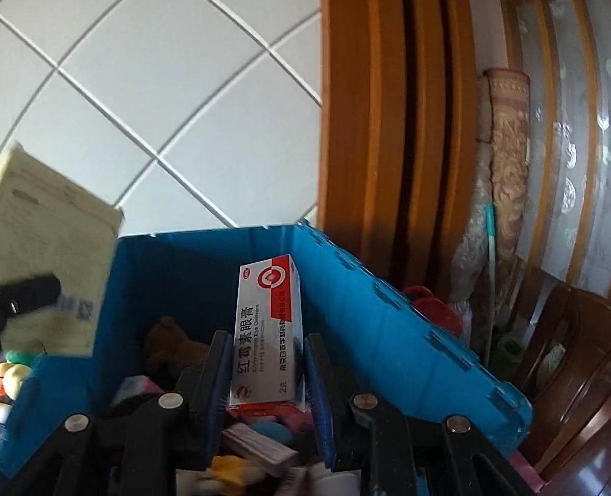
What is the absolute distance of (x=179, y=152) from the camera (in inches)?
29.36

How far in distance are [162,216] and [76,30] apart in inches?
24.53

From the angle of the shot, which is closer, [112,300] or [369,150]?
[112,300]

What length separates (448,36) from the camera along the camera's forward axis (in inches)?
28.17

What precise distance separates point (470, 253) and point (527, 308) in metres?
0.513

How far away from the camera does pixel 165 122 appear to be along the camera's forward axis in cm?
70.8

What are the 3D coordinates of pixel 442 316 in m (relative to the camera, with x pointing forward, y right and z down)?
(0.789, 0.379, 0.180)

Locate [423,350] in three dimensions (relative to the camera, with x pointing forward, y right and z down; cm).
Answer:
(29.8, 12.6, 10.4)

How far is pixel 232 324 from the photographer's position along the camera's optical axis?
0.654m

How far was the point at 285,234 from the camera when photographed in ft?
2.172

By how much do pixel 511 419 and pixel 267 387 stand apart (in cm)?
22.3

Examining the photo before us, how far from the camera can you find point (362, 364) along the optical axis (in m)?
0.407

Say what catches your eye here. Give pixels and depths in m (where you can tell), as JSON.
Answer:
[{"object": "bin", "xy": [393, 315], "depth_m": 0.353}, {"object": "yellow box", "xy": [45, 253]}]

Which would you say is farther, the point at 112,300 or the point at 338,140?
the point at 338,140

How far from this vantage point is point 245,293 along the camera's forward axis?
13.0cm

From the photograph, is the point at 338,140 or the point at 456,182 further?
the point at 456,182

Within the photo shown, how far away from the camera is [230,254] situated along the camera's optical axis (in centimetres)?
62.5

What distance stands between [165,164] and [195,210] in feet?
0.500
